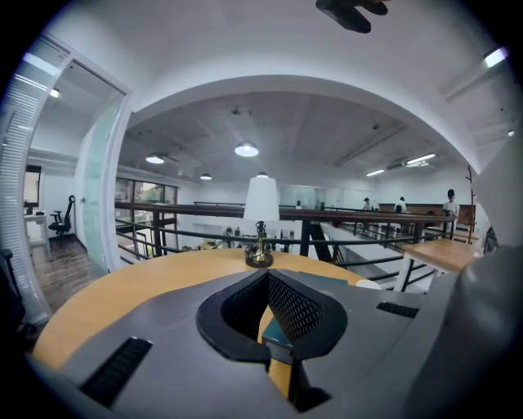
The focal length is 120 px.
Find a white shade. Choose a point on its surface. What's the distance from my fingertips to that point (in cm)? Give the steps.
Where the fingertips would meet: pixel (272, 266), depth ≈ 11.0 cm
White shade: pixel (262, 207), depth ≈ 46.4 cm
Forward = object depth - fingertip depth = 46.4 - 11.0 = 35.4 cm
Right of the fingertips ≈ -1.3 cm
Down from the fingertips ≈ -6.0 cm
Total distance = sqrt(forward^2 + right^2 + down^2) = sqrt(35.4^2 + (-1.3)^2 + (-6.0)^2) = 35.9 cm
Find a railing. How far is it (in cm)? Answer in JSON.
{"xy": [355, 220], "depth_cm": 77.9}
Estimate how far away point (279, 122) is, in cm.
301.2
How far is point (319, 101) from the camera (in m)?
2.144
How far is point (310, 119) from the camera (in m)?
2.779
